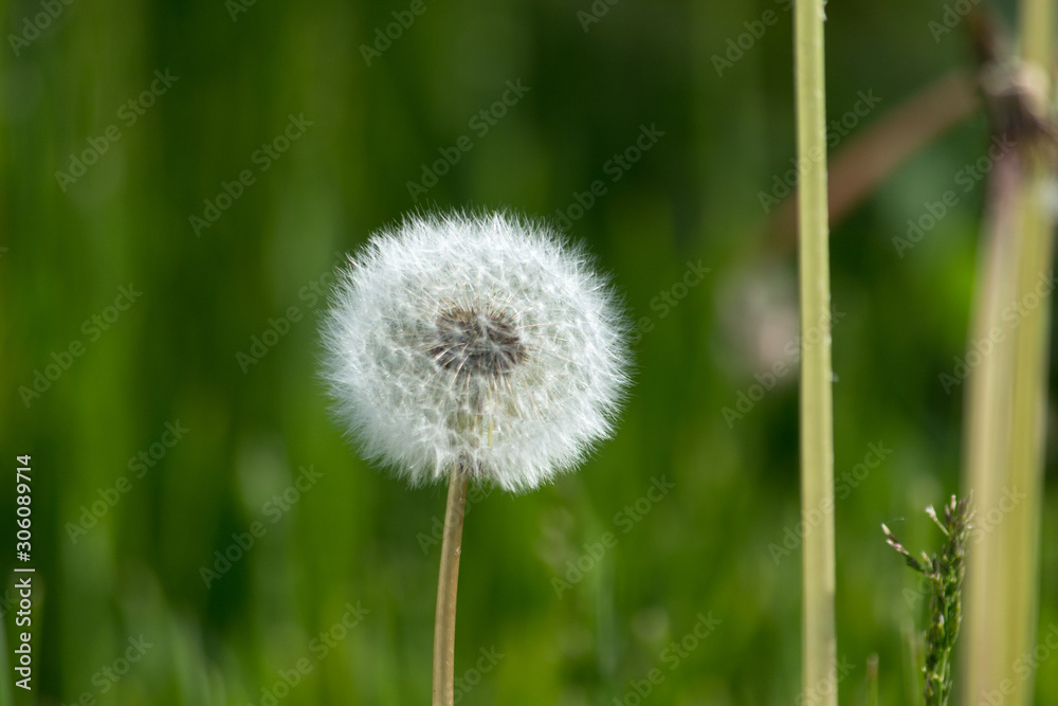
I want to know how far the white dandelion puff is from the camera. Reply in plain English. From the viewpoint of this photo, the white dandelion puff is 0.220 m away.
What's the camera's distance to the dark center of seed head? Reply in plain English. From the viewpoint of this photo, the dark center of seed head is 0.221 m away.
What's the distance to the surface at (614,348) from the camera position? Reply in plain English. Looking through the camera, the surface at (614,348) is about 0.235 m away.
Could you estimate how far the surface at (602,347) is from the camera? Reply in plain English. The surface at (602,347) is at a depth of 0.232 m.
